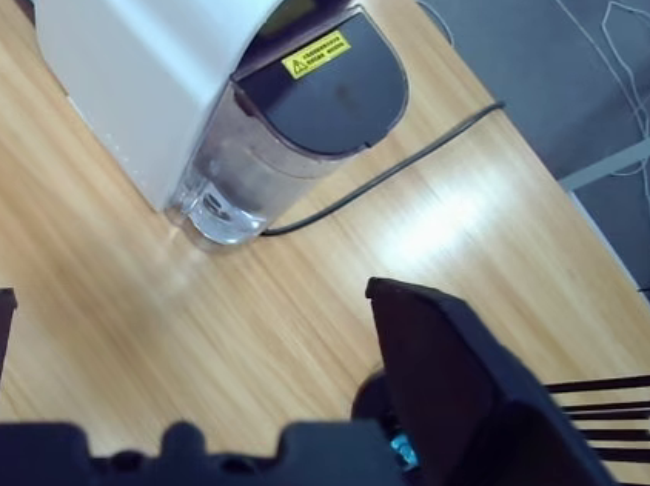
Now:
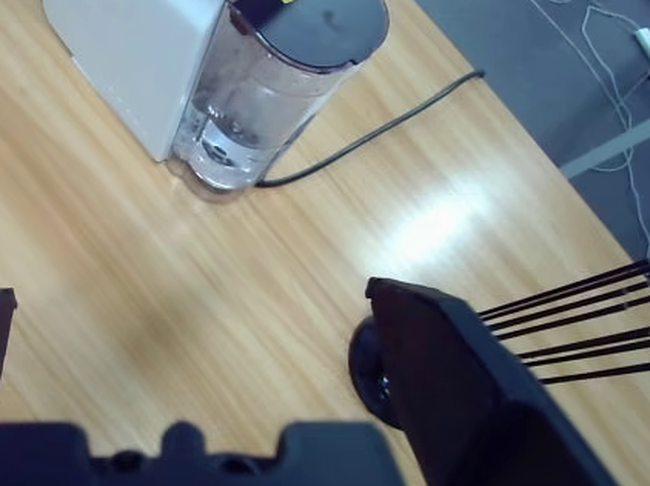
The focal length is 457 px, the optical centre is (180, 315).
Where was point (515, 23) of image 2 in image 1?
[533, 18]
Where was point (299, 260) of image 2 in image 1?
[302, 314]
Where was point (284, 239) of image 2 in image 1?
[287, 291]
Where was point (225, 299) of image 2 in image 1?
[224, 358]
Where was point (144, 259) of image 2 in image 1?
[139, 317]
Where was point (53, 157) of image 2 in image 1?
[45, 208]
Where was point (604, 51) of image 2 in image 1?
[623, 49]
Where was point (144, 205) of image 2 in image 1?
[140, 258]
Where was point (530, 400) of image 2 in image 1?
on the gripper
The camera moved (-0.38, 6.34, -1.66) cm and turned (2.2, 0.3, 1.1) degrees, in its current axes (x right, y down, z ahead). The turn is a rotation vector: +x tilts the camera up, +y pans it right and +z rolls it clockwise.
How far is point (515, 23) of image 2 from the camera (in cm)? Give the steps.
Same point in image 1: (533, 18)
Lens distortion: too large to triangulate
Depth by eye ≈ 186.1 cm
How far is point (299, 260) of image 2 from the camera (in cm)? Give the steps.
Same point in image 1: (302, 314)
Lens distortion: small
Corrected for the turn = (302, 314) rotated by (-2.2, -0.3, -1.1) degrees = (300, 329)
Shift in y = 329 - 260 = 69 px
Pixels from centre = 329 - 315 = 14 px
Depth = (focal length × move down - pixels from centre × move ahead) / shift = (457 × 6.34 - 14 × (-1.66)) / 69 = (2897.38 - (-23.24)) / 69 = 2920.62 / 69 = 42.3 cm
